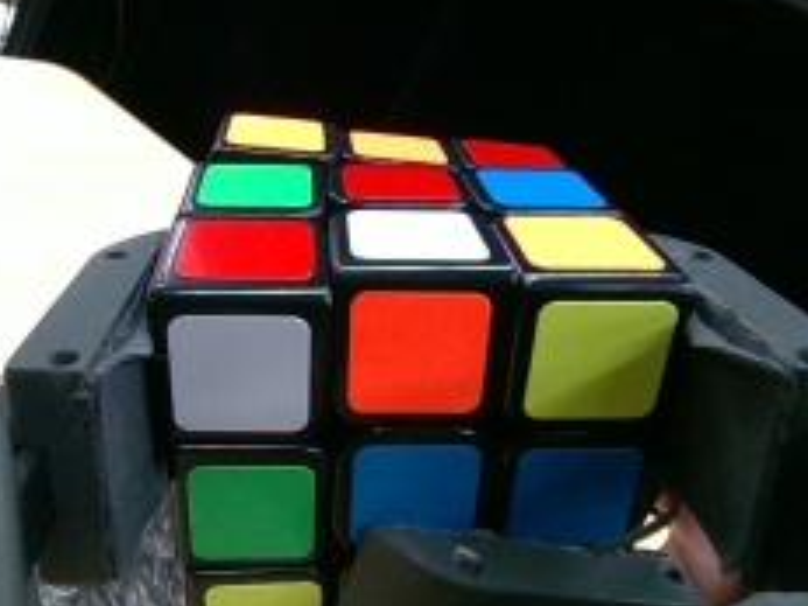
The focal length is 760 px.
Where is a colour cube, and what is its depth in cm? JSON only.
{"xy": [417, 306], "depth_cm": 8.0}
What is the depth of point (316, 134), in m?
0.12
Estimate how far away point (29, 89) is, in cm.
55.5
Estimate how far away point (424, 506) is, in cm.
8.6
